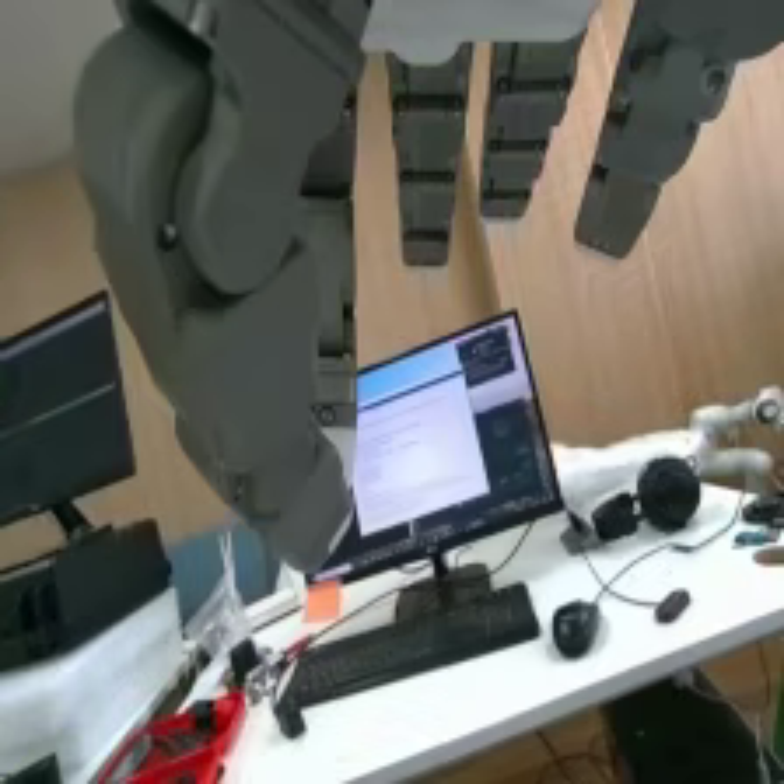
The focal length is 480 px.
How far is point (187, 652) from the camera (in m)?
1.192
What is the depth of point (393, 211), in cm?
275.2
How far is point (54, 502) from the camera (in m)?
1.070
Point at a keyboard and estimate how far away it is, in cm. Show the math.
Location: (498, 617)
Edges: (288, 686), (532, 609)
Span in the image = sqrt((532 - 288)**2 + (686 - 609)**2) = 256 px
Physical span ~ 42.6 cm
Depth = focal length * physical span / span in the image = 480 * 42.6 / 256 = 79.9 cm
